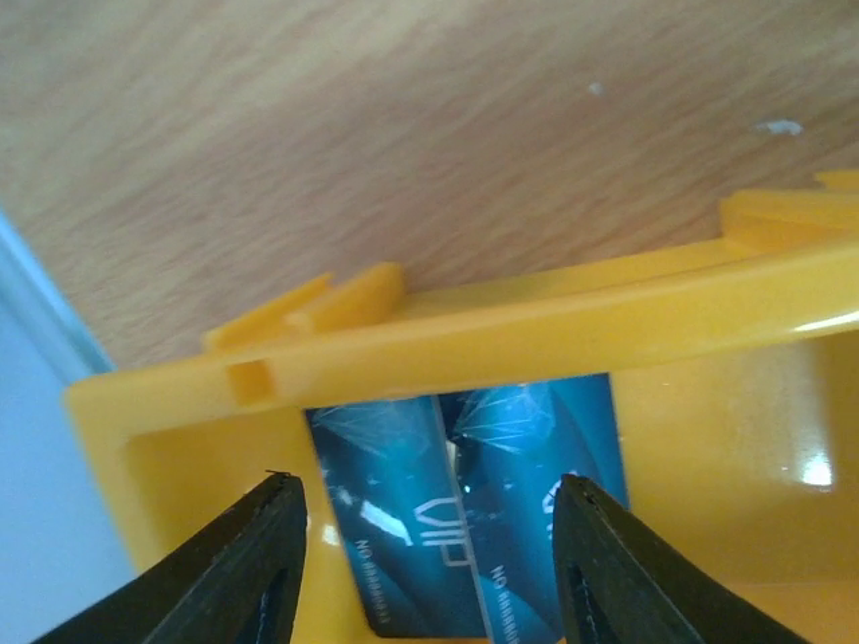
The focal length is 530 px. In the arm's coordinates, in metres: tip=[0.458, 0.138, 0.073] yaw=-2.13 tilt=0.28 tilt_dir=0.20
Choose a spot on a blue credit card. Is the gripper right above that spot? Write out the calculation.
Blue credit card: pixel (380, 448)
Going straight down, the gripper lands at: (452, 436)
Error right in the picture ≈ -0.018 m
Error up in the picture ≈ -0.008 m
Picture right, in the arm's axes = (cos(yaw), sin(yaw)) = (cos(-2.13), sin(-2.13)) = (-0.531, -0.848)
Picture up, in the arm's axes = (-sin(yaw), cos(yaw)) = (0.848, -0.531)
Move = error right × picture right + error up × picture up = -0.018 × (-0.531, -0.848) + (-0.008) × (0.848, -0.531) = (0.003, 0.020) m
Goal = tip + move = (0.458, 0.138) + (0.003, 0.020) = (0.461, 0.158) m
Distance to move = √(0.003² + 0.020²) = 0.02022 m
Lined up (within 0.02 m)? 0.02022 ≥ 0.02, so no
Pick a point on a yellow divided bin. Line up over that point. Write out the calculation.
Yellow divided bin: pixel (726, 338)
Going straight down, the gripper lands at: (452, 436)
Error right in the picture ≈ 0.039 m
Error up in the picture ≈ 0.039 m
Picture right, in the arm's axes = (cos(yaw), sin(yaw)) = (cos(-2.13), sin(-2.13)) = (-0.531, -0.848)
Picture up, in the arm's axes = (-sin(yaw), cos(yaw)) = (0.848, -0.531)
Move = error right × picture right + error up × picture up = 0.039 × (-0.531, -0.848) + 0.039 × (0.848, -0.531) = (0.012, -0.054) m
Goal = tip + move = (0.458, 0.138) + (0.012, -0.054) = (0.470, 0.084) m
Distance to move = √(0.012² + (-0.054)²) = 0.055 m
Lined up before the move (within 0.02 m)? 0.055 ≥ 0.02, so no
